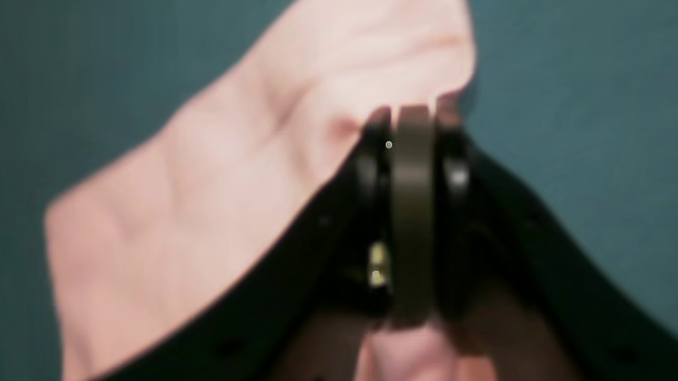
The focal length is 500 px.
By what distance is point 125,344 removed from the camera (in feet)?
0.619

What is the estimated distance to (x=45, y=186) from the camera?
0.225 metres

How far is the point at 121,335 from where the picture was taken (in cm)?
19.0

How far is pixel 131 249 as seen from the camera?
192 millimetres

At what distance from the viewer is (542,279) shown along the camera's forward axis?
0.213 feet

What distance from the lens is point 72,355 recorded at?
0.669 feet

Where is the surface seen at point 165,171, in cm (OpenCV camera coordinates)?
(-5.8, -0.7, 18.5)

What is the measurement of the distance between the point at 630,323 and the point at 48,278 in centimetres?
21.9

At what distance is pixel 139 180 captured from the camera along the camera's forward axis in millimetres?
192

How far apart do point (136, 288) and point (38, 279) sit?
0.193 feet

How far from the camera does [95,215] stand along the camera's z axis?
8.01 inches

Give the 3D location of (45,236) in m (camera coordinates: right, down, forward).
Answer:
(-0.113, 0.018, 0.221)

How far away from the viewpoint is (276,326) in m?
0.064

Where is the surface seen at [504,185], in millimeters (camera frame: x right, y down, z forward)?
(30, -1, 86)

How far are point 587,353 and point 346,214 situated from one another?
0.146 feet
